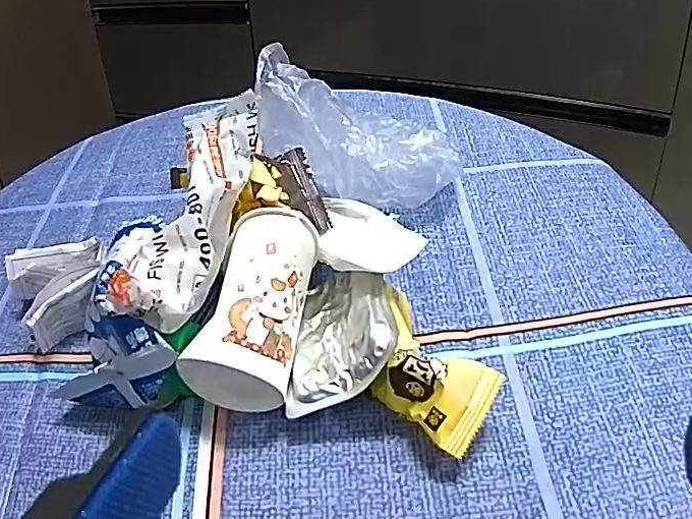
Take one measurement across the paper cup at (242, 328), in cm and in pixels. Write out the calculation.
True size ≈ 9.8 cm
Endpoints: (225, 407), (270, 208)
Size in pixels = √((270 - 225)² + (407 - 208)²) = 204 px
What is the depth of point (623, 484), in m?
0.256
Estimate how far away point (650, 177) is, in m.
0.958
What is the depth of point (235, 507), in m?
0.248
